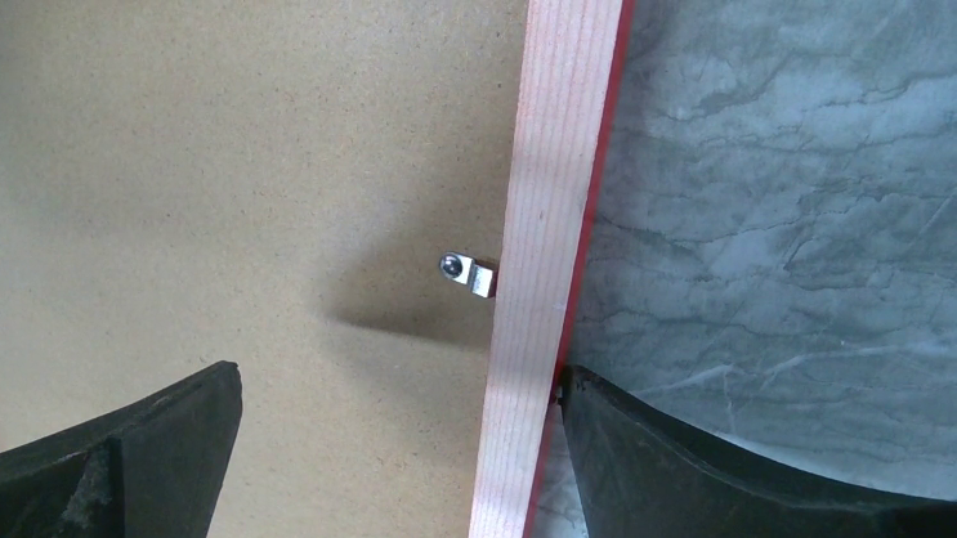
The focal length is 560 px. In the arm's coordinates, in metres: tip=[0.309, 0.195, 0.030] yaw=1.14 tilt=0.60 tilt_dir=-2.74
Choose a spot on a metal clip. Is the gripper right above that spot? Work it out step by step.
Metal clip: pixel (468, 273)
Spot straight below the gripper: (425, 349)
Offset right in the picture ≈ 0.012 m
Offset up in the picture ≈ 0.026 m
Picture right, in the arm's axes = (cos(yaw), sin(yaw)) = (cos(1.14), sin(1.14)) = (0.418, 0.909)
Picture up, in the arm's axes = (-sin(yaw), cos(yaw)) = (-0.909, 0.418)
Move = offset right × picture right + offset up × picture up = 0.012 × (0.418, 0.909) + 0.026 × (-0.909, 0.418) = (-0.019, 0.022) m
Goal = tip + move = (0.309, 0.195) + (-0.019, 0.022) = (0.290, 0.217) m
Length of the move = √((-0.019)² + 0.022²) = 0.029 m
Lined up (within 0.02 m)? 0.029 ≥ 0.02, so no
